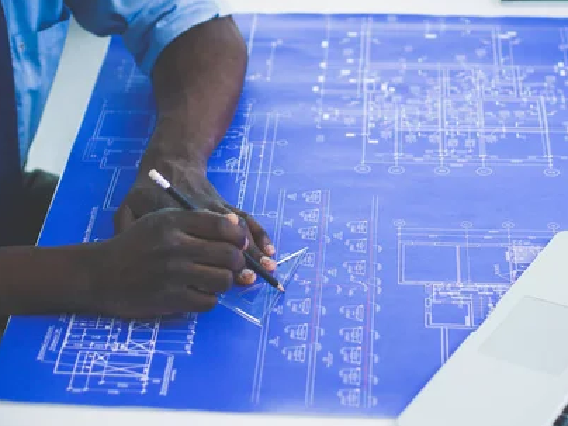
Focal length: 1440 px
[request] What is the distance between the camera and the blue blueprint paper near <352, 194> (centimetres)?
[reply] ~121 centimetres.
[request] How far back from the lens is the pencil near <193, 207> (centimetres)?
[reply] ~114 centimetres.
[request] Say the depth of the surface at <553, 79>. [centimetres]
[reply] ~135 centimetres.
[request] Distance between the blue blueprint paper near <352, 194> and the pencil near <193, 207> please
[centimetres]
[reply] ~14 centimetres.
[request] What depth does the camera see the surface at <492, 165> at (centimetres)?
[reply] ~124 centimetres.
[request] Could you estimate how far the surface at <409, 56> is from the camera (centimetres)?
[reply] ~139 centimetres.
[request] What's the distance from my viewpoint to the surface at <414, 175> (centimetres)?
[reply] ~123 centimetres.
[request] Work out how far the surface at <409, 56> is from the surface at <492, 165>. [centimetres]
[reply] ~20 centimetres.
